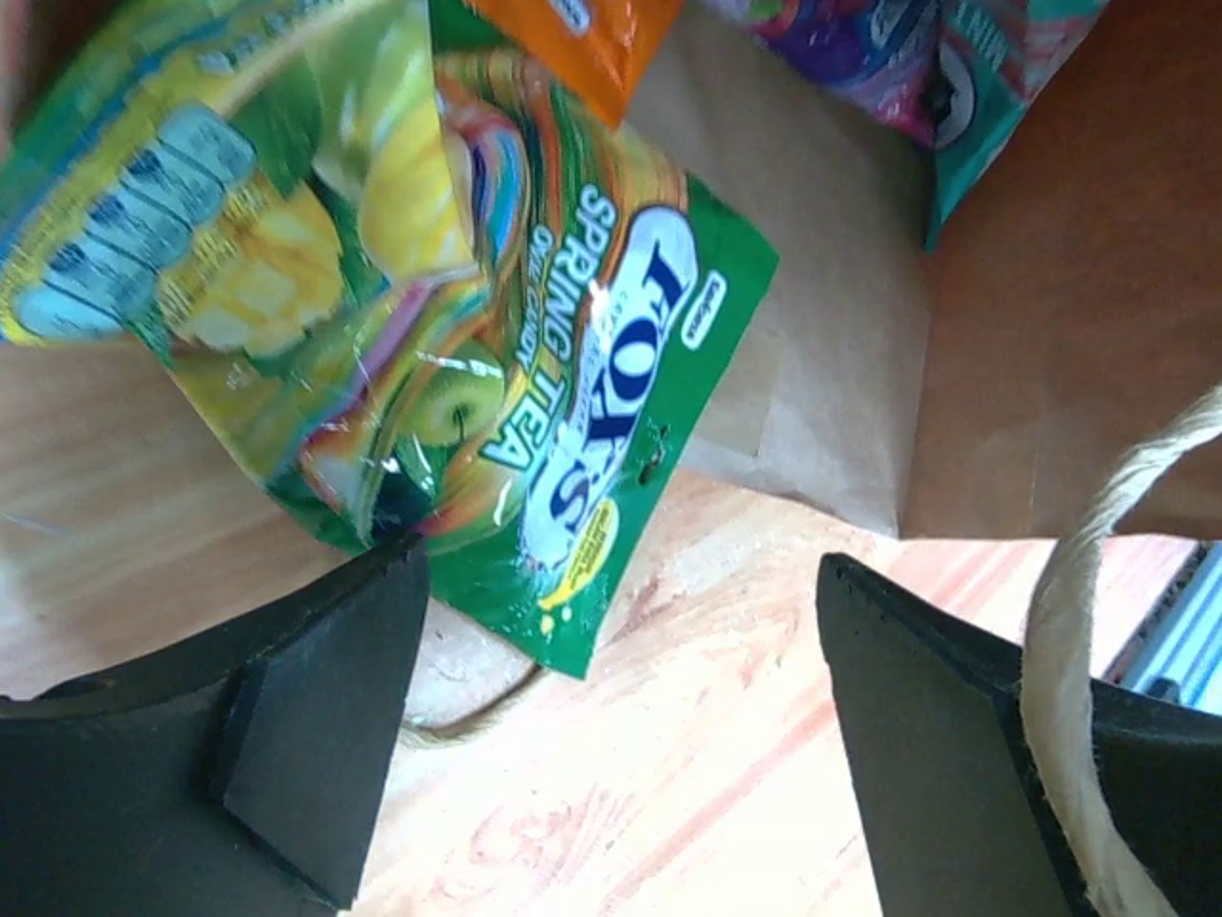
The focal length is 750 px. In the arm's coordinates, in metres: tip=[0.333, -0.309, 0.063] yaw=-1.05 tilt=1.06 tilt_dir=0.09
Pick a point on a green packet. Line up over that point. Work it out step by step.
Green packet: at (451, 314)
Going straight down, the gripper lands at: (554, 549)
Error right in the image ≈ -0.034 m
Error up in the image ≈ 0.045 m
Image right, in the arm's axes = (cos(yaw), sin(yaw)) = (cos(-1.05), sin(-1.05)) = (0.498, -0.867)
Image up, in the arm's axes = (-sin(yaw), cos(yaw)) = (0.867, 0.498)
Move = error right × image right + error up × image up = -0.034 × (0.498, -0.867) + 0.045 × (0.867, 0.498) = (0.022, 0.052) m
New position = tip + move = (0.333, -0.309) + (0.022, 0.052) = (0.355, -0.257) m
Length of the move = √(0.022² + 0.052²) = 0.056 m
Lined up before moving (within 0.02 m)? 0.056 ≥ 0.02, so no
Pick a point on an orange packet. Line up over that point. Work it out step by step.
Orange packet: at (600, 46)
Going straight down, the gripper lands at: (554, 549)
Error right in the image ≈ 0.010 m
Error up in the image ≈ 0.121 m
Image right, in the arm's axes = (cos(yaw), sin(yaw)) = (cos(-1.05), sin(-1.05)) = (0.498, -0.867)
Image up, in the arm's axes = (-sin(yaw), cos(yaw)) = (0.867, 0.498)
Move = error right × image right + error up × image up = 0.010 × (0.498, -0.867) + 0.121 × (0.867, 0.498) = (0.110, 0.052) m
New position = tip + move = (0.333, -0.309) + (0.110, 0.052) = (0.443, -0.257) m
Length of the move = √(0.110² + 0.052²) = 0.122 m
Lined up before moving (within 0.02 m)? 0.122 ≥ 0.02, so no
